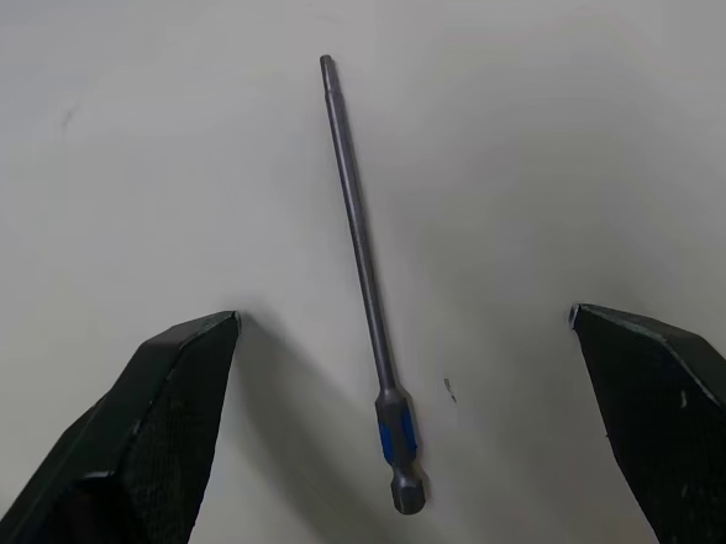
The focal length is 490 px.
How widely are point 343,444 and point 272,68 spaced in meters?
0.08

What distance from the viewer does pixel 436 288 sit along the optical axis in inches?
3.97

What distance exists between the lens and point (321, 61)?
99mm

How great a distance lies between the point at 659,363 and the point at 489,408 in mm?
37

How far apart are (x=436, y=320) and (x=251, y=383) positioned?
42mm

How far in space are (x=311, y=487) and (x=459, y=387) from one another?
3.8 centimetres

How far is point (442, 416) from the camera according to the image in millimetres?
102

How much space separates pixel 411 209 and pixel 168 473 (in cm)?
6.5

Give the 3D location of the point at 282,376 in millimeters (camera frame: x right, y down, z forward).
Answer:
(-17, 23, 103)

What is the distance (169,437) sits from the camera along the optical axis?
0.219 ft

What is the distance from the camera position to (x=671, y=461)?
69 mm

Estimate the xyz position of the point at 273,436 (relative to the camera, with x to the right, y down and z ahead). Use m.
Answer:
(-0.019, 0.035, 0.103)

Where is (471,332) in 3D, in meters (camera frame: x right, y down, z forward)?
(0.022, 0.013, 0.101)

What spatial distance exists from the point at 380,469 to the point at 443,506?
0.62 inches

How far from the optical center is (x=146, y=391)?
65 mm

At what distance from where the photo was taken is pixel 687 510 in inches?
2.61

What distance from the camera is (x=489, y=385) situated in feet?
0.33

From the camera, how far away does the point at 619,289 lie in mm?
99
